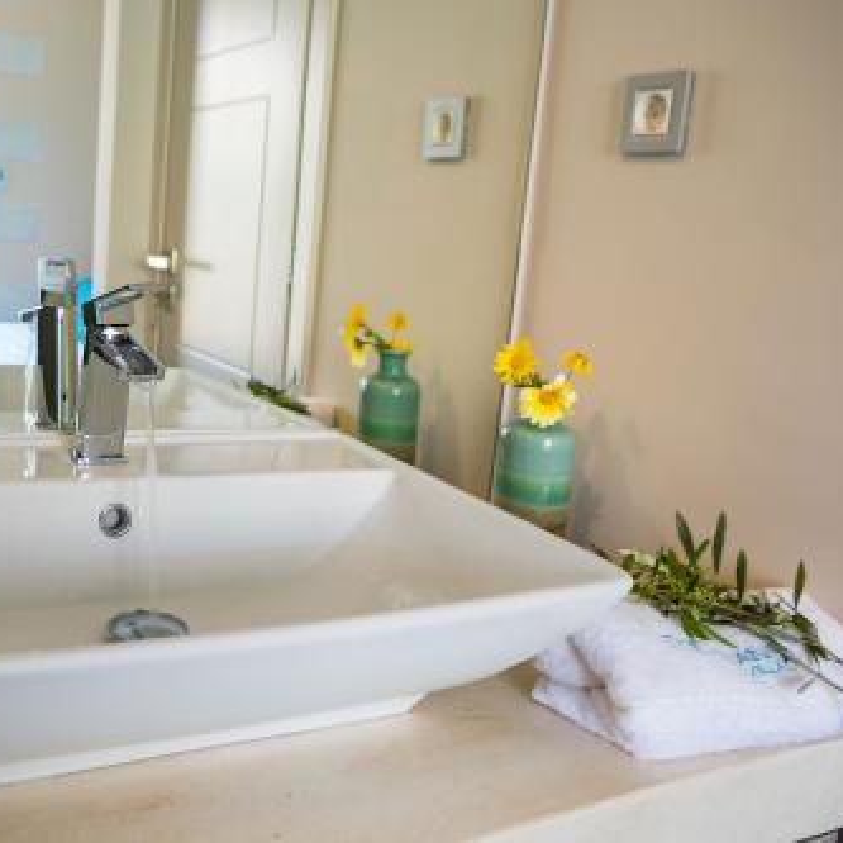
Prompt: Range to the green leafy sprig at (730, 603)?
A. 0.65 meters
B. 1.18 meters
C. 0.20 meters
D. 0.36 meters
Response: B.

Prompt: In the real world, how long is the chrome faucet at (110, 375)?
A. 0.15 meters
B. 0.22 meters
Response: A.

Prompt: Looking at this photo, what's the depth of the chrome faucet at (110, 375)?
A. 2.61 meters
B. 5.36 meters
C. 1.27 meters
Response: C.

